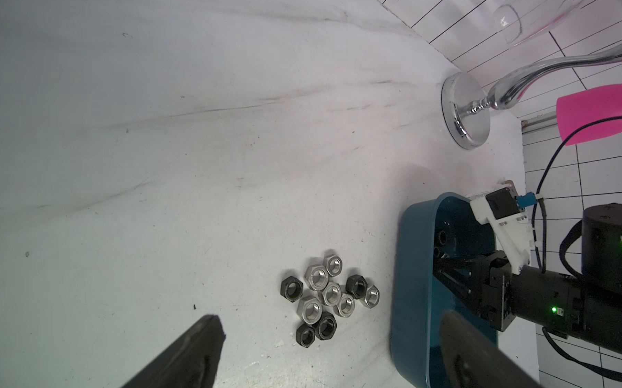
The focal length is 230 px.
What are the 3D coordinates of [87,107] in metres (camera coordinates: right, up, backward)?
(-0.171, 0.062, -0.185)

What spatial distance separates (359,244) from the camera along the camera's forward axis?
0.992 ft

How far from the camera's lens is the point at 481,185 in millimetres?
478

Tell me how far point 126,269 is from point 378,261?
27.1cm

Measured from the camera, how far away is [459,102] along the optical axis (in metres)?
0.429

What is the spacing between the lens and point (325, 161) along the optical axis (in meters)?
0.289

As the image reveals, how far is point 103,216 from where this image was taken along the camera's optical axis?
18.3 cm

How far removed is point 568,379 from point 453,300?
1.451ft

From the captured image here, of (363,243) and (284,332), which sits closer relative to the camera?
(284,332)

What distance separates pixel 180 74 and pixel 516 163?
76.8cm

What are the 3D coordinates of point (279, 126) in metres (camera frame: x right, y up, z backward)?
(-0.034, 0.071, -0.263)

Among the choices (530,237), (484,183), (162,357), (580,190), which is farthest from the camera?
(580,190)

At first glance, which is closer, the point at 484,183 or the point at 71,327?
the point at 71,327

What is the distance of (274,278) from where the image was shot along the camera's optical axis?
0.796 feet

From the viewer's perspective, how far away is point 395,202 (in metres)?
0.344

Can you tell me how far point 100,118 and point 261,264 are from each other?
0.175 metres

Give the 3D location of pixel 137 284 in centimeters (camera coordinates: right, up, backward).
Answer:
(-13.5, -6.6, -18.9)

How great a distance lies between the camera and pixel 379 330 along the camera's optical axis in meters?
0.304

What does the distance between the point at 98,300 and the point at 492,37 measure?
2.149 feet

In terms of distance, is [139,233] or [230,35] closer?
[139,233]

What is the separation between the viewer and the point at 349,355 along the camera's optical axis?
0.279 metres

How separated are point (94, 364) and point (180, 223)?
0.340ft

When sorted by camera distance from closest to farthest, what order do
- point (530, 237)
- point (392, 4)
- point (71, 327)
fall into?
point (71, 327) → point (530, 237) → point (392, 4)
